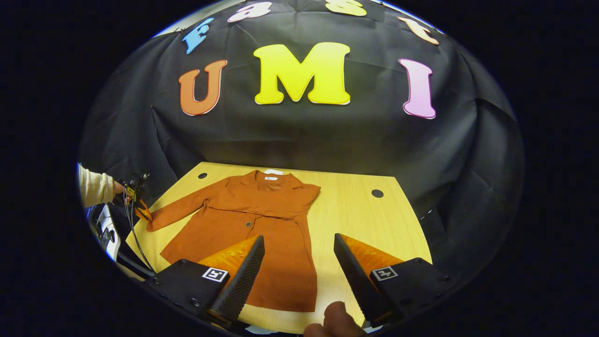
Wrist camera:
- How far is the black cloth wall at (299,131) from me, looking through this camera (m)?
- ~0.58 m
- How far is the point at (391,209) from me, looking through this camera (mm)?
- ~484 mm
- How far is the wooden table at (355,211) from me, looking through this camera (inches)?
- ~19 in
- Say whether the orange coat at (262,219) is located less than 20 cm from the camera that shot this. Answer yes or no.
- No
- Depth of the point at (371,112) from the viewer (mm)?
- ~479 mm
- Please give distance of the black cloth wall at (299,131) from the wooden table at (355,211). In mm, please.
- ~408 mm
